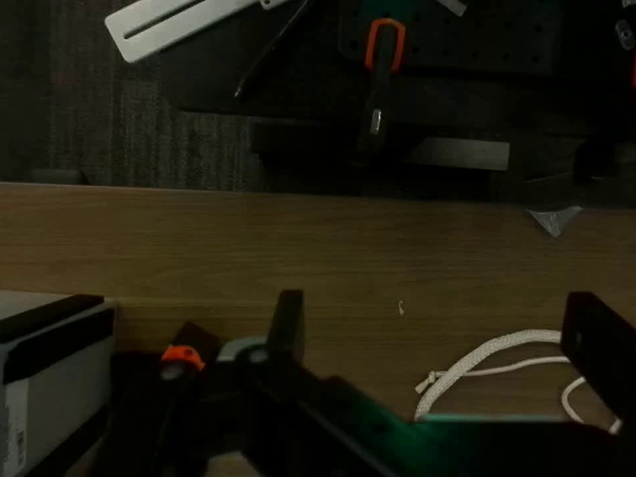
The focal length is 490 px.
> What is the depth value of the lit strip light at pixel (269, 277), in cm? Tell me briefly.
This image doesn't seem to have a lit strip light in it.
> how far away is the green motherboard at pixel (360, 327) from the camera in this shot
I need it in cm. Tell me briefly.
The camera can't see the green motherboard from here.
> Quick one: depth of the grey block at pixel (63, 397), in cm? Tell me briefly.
The distance from the camera to the grey block at pixel (63, 397) is 42.9 centimeters.
